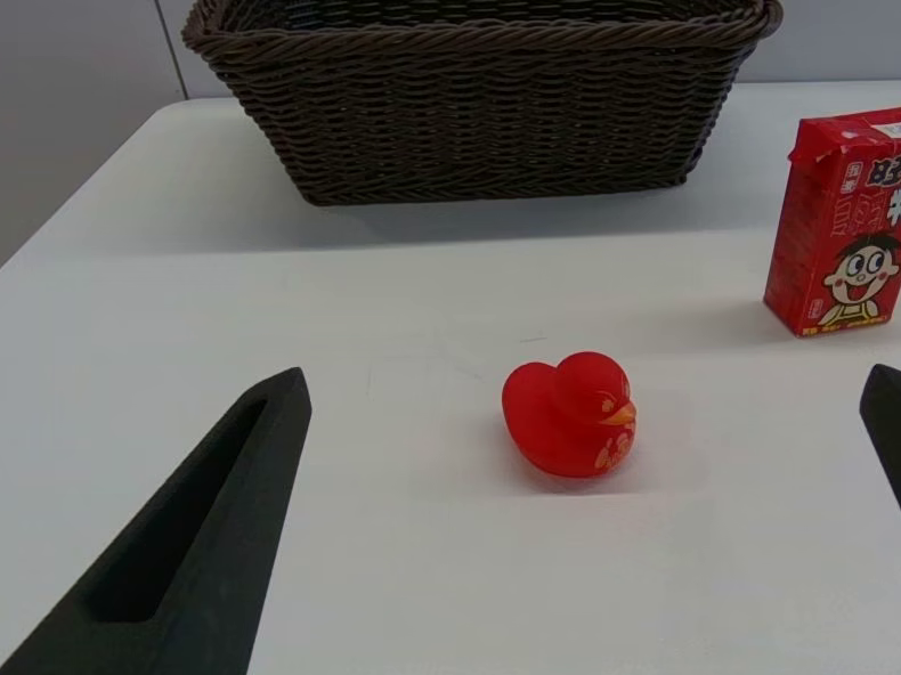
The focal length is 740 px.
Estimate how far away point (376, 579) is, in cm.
23.0
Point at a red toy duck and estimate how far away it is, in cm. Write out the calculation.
Position in the image: (570, 414)
Endpoints: (509, 431), (634, 405)
Span in the image = √((634 − 509)² + (431 − 405)²) = 128 px
Actual span ≈ 4.4 cm
Distance = focal length × actual span ÷ span in the image = 740 × 4.4 ÷ 128 = 25.4 cm
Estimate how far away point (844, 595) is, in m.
0.22
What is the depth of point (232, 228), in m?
0.41
